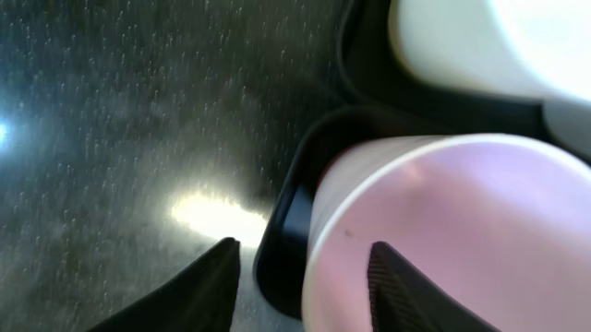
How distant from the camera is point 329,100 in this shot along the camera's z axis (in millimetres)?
145

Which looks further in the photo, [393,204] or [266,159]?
[266,159]

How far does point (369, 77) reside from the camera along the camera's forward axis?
5.59 inches

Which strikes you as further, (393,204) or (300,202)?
(300,202)

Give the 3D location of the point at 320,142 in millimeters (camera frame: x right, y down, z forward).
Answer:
(15, -12, 144)

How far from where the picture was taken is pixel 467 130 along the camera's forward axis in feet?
0.476

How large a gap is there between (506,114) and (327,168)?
3.54 inches

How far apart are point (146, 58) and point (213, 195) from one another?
0.073 m

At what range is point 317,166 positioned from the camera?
147 mm

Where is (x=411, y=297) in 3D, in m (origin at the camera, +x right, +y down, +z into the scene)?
(0.026, 0.028, 0.063)

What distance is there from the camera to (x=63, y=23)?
13.8 centimetres

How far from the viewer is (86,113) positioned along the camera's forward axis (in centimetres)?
14.5

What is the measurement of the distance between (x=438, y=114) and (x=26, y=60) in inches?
7.81

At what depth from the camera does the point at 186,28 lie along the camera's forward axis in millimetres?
139

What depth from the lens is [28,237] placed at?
6.07 inches

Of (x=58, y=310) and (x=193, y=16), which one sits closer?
(x=193, y=16)

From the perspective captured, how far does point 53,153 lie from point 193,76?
81 mm

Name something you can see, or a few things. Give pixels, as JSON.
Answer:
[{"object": "pink cup", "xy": [443, 230]}]
